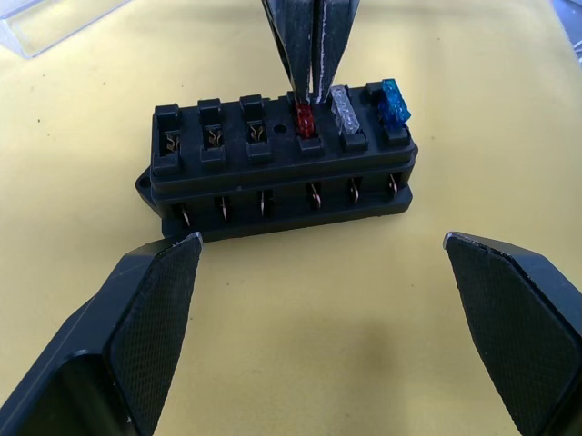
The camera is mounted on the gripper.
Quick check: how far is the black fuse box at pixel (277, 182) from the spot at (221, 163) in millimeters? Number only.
20

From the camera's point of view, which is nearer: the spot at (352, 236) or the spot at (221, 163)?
spot at (221, 163)

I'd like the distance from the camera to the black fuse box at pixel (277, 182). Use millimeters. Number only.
124

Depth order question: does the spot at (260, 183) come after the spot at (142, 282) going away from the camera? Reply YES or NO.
YES

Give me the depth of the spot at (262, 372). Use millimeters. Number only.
112

